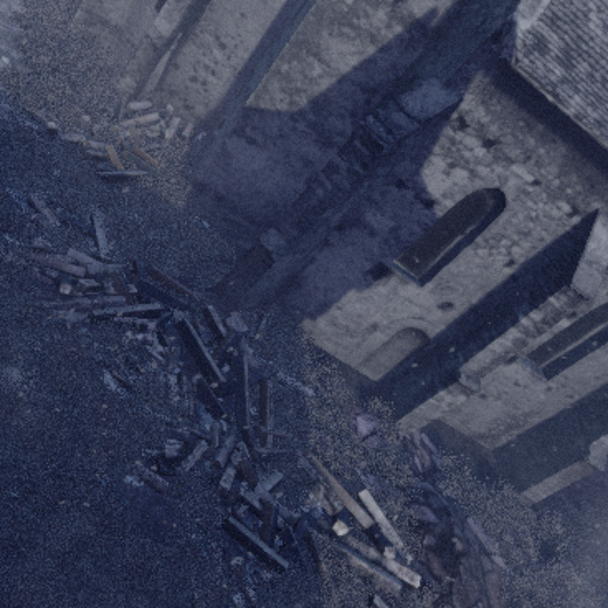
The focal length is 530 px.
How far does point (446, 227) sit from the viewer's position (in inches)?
466

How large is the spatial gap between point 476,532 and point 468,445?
3.40m

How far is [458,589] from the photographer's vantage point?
10.1 meters

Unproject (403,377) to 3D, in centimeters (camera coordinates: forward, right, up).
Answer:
(1355, 234, -177)

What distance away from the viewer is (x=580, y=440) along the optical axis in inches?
558

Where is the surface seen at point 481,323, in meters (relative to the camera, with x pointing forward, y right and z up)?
(12.36, 3.79, -0.38)

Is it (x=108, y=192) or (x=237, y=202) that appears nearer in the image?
(x=108, y=192)

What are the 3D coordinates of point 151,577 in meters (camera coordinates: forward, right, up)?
(6.68, -1.99, -3.48)

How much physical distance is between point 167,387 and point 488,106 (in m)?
7.57

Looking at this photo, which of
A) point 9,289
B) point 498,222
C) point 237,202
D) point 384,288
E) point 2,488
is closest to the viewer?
point 2,488

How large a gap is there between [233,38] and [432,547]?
13748 millimetres

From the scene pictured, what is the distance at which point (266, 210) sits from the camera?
538 inches

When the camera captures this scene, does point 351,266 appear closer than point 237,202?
Yes

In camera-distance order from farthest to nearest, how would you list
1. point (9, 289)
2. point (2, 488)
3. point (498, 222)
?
1. point (498, 222)
2. point (9, 289)
3. point (2, 488)

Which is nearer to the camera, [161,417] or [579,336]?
[161,417]

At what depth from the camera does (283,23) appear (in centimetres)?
1394

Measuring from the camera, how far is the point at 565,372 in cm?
1408

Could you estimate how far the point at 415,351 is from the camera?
44.6 feet

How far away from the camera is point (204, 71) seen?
1545cm

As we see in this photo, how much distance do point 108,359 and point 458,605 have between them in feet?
24.4

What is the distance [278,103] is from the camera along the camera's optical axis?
12.0 meters

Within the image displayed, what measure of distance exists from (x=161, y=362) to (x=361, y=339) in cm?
562

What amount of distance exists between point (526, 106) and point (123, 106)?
10180 mm
